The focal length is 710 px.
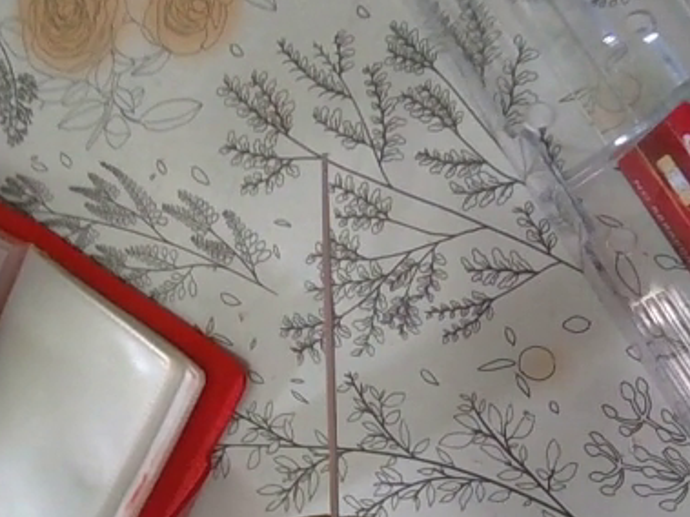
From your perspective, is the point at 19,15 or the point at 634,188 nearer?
the point at 634,188

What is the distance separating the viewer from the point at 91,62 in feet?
0.71

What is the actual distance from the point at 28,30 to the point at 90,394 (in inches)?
4.60

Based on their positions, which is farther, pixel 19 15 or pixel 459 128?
pixel 19 15

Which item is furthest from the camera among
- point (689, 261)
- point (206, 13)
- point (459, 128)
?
point (206, 13)

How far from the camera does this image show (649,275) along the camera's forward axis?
0.17m

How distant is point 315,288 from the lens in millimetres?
197

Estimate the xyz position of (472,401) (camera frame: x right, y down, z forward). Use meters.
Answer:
(0.033, 0.037, 0.185)

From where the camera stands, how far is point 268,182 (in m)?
0.20

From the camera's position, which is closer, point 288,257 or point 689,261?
point 689,261

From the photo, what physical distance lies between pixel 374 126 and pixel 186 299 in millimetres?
75

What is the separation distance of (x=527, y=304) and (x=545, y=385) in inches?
0.82

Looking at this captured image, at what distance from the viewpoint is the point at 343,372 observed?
0.642 ft

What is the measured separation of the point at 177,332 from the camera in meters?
0.21

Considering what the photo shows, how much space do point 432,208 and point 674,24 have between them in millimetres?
71

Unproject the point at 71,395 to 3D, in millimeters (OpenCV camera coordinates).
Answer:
(-87, 44, 221)

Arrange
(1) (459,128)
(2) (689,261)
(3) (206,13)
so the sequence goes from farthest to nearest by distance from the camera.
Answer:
(3) (206,13) > (1) (459,128) > (2) (689,261)

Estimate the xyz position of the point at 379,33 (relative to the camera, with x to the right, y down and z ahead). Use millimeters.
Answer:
(9, -59, 190)

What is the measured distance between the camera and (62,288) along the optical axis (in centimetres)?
22.0

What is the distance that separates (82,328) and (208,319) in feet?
0.14

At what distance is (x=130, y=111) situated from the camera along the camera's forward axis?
0.701 ft

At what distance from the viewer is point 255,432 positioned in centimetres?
20.4
